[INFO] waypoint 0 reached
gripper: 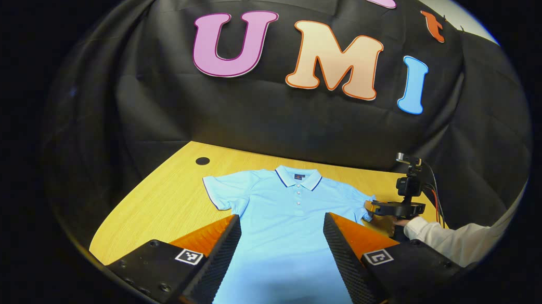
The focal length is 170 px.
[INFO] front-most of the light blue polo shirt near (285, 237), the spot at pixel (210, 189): the light blue polo shirt near (285, 237)
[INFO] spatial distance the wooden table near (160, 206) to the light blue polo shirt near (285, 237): 33.7 centimetres
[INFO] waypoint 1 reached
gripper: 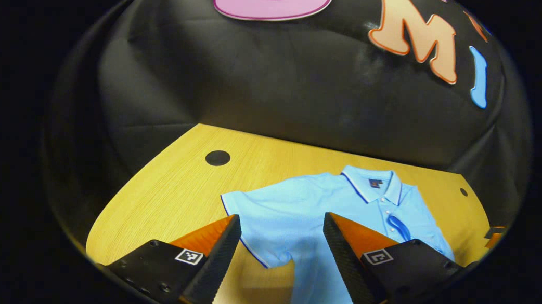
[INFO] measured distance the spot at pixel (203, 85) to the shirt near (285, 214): 38.7 centimetres
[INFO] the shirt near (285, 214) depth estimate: 23.6 centimetres
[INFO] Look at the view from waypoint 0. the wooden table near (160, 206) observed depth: 35.4 centimetres
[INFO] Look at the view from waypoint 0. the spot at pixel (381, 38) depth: 34.9 centimetres
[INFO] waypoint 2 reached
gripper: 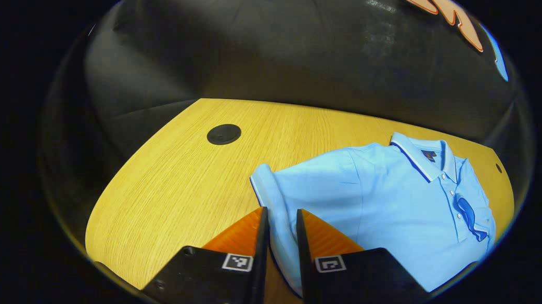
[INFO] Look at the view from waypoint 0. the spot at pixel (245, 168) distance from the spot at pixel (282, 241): 32.1 centimetres
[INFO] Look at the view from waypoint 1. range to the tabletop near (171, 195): 22.9 centimetres
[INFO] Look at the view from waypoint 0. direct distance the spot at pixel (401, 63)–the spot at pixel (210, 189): 81.2 centimetres
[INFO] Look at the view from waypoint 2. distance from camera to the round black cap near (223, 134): 24.3 centimetres
